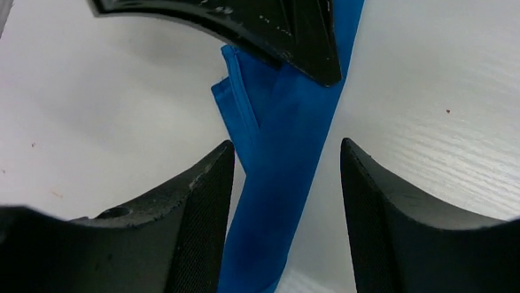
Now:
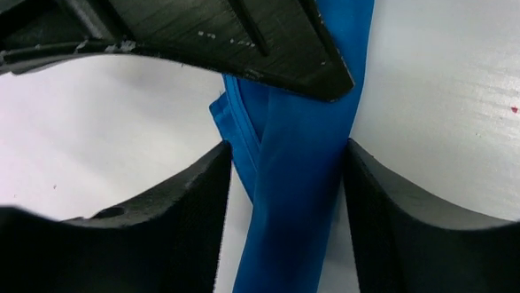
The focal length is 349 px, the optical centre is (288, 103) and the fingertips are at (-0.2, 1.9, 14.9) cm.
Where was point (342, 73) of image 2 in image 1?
[336, 67]
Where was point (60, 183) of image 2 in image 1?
[40, 142]
